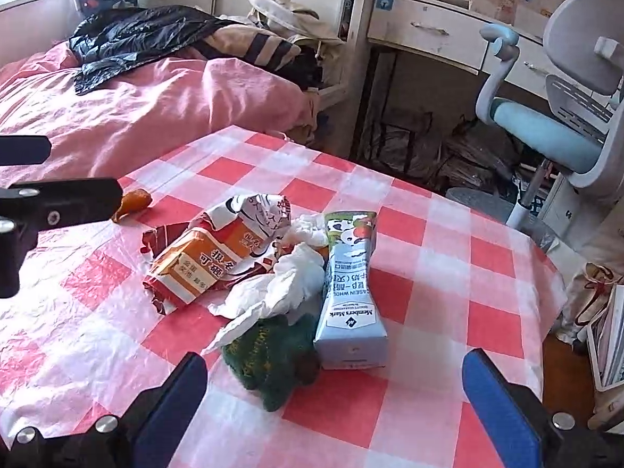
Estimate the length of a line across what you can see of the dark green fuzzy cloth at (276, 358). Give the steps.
Real span ≈ 5.4 cm
Endpoints: (242, 384), (315, 330)
Apparent span = √((315 − 242)² + (384 − 330)²) = 91 px
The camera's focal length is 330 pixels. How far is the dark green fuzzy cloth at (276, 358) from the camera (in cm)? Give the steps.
Depth = focal length × real span ÷ apparent span = 330 × 5.4 ÷ 91 = 19.6 cm
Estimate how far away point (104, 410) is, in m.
0.152
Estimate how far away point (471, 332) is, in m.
0.251
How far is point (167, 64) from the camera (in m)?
0.508
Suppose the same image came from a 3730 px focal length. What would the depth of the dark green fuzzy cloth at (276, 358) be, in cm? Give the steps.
Depth = focal length × real span ÷ apparent span = 3730 × 5.4 ÷ 91 = 221.3 cm
